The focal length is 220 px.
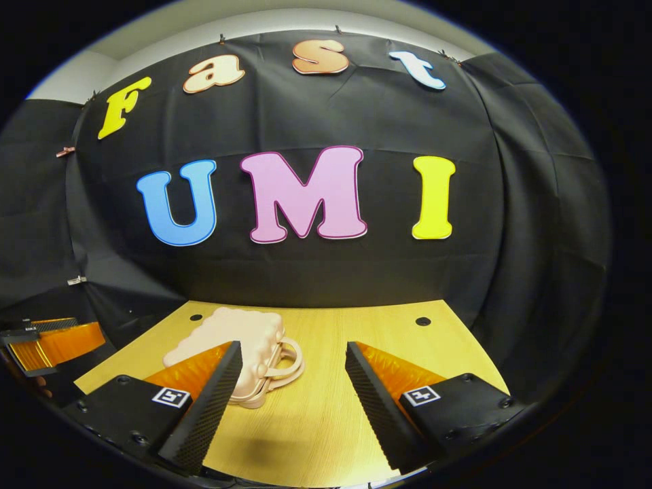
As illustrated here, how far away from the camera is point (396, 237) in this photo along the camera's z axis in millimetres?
687

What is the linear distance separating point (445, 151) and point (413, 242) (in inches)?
15.18

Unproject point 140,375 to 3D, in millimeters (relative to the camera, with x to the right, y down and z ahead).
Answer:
(-503, 434, 333)

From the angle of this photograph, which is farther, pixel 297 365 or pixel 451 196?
pixel 451 196

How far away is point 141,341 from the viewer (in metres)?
0.485

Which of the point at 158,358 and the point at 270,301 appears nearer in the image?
the point at 158,358

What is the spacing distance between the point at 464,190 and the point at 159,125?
110.8cm

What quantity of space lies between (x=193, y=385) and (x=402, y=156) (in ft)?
2.426

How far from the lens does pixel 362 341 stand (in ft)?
1.997

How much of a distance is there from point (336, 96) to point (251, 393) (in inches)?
36.18

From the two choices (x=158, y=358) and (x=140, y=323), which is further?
(x=140, y=323)

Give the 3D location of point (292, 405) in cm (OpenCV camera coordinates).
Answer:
(-5.4, 41.0, 35.7)

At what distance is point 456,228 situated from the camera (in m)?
0.693

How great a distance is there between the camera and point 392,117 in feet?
1.888

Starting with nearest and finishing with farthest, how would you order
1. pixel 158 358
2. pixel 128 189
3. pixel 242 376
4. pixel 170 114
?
pixel 242 376, pixel 158 358, pixel 170 114, pixel 128 189

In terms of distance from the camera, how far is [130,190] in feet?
1.750

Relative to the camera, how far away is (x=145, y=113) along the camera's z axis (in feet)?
1.446

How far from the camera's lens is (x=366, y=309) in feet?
2.611

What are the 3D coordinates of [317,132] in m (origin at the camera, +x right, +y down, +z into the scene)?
(-0.011, -0.382, 0.574)

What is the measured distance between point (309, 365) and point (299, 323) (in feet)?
0.726

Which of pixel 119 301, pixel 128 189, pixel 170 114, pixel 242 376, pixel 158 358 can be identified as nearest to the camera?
pixel 242 376

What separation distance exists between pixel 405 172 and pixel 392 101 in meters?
0.290

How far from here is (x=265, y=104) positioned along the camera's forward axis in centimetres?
52.8
